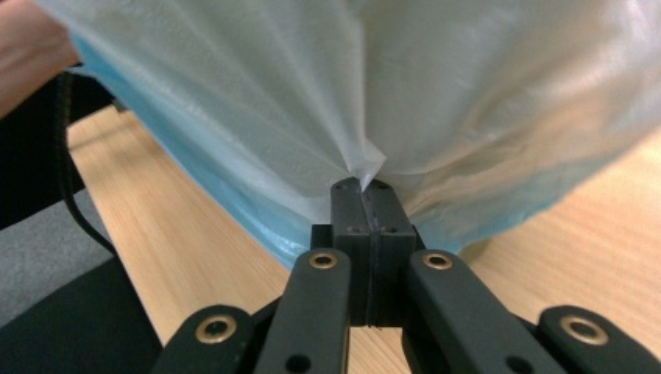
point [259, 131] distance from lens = 116 mm.
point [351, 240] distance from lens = 79 mm.
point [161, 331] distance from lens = 193 mm.
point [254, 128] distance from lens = 115 mm.
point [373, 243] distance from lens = 78 mm.
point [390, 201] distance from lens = 94 mm.
